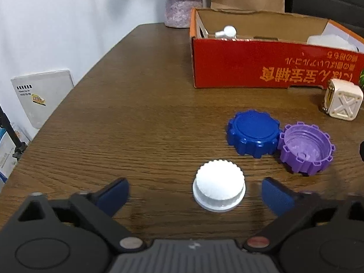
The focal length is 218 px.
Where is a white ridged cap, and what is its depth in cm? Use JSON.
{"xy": [219, 186], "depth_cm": 14.9}
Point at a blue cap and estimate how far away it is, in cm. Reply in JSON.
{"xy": [253, 133], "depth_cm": 19.0}
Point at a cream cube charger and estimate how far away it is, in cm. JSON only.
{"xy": [343, 103], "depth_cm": 21.6}
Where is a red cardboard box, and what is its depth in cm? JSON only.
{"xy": [283, 67], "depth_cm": 25.8}
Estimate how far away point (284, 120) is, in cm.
23.1
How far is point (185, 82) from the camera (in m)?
0.301
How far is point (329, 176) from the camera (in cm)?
16.8
